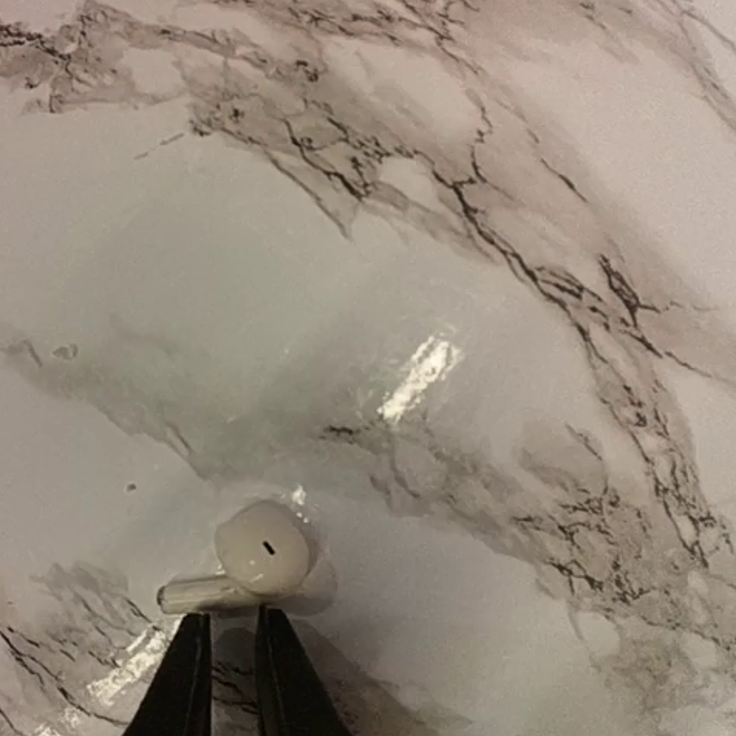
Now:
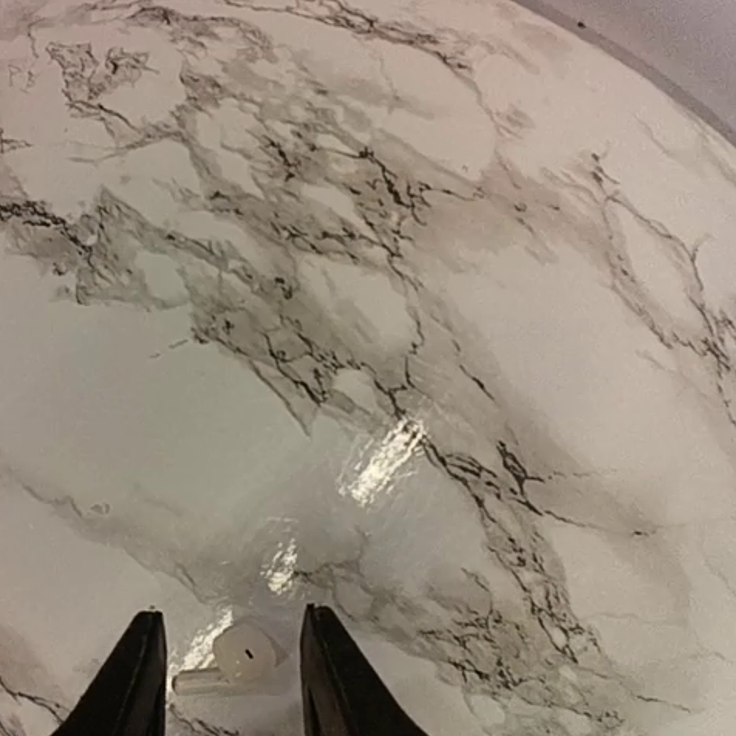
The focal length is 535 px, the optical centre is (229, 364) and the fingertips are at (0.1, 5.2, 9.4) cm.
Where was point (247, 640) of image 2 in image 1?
[265, 528]
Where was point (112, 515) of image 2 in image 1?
[80, 360]
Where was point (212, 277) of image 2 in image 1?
[216, 65]
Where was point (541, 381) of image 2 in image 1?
[641, 188]
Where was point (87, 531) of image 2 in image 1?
[48, 383]
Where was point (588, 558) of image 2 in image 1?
[717, 423]
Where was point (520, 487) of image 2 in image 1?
[632, 318]
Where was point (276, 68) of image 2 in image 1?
out of view
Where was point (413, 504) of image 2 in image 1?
[496, 335]
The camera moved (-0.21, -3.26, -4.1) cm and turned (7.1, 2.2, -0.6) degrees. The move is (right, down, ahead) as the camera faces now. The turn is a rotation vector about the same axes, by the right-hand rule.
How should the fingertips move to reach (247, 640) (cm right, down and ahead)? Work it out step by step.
Same point in image 1: (265, 528)
Lens distortion: too large to triangulate
Estimated depth ≈ 13.6 cm
Right of the camera ≈ 0.5 cm
Down from the camera ≈ 7.7 cm
From the fingertips = (right, down, depth) - fingertips = (0.5, 7.7, 13.6) - (0.1, 5.2, 9.4) = (0.4, 2.5, 4.2) cm
If I closed now, would that point be between the fingertips? no
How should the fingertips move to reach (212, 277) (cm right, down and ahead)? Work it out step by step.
Same point in image 1: (216, 65)
Lens distortion: too large to triangulate
Estimated depth ≈ 17.1 cm
Right of the camera = (x - centre x) * depth / focal length = (212 - 229) * 17.1 / 535 = -0.5 cm
Down from the camera = (y - centre y) * depth / focal length = (277 - 364) * 17.1 / 535 = -2.8 cm
From the fingertips = (right, down, depth) - fingertips = (-0.5, -2.8, 17.1) - (0.1, 5.2, 9.4) = (-0.6, -8.0, 7.7) cm
If I closed now, would that point be between the fingertips? no
